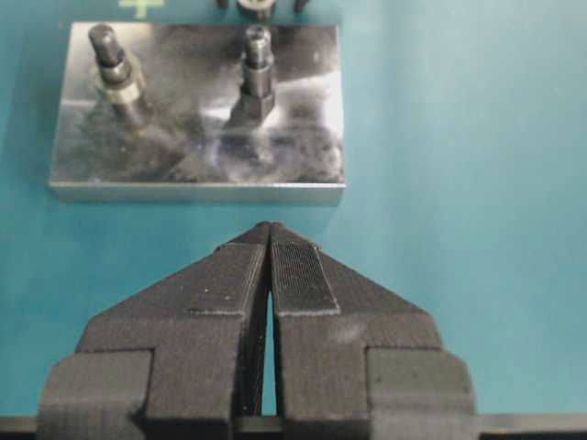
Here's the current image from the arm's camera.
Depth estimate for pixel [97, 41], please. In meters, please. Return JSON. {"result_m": 0.261}
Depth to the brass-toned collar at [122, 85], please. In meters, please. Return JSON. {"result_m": 0.292}
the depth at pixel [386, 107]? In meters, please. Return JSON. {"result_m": 0.338}
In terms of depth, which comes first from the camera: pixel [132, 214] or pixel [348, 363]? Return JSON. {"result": "pixel [348, 363]"}
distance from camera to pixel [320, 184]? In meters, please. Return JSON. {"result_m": 0.296}
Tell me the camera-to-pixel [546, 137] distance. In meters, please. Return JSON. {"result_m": 0.333}
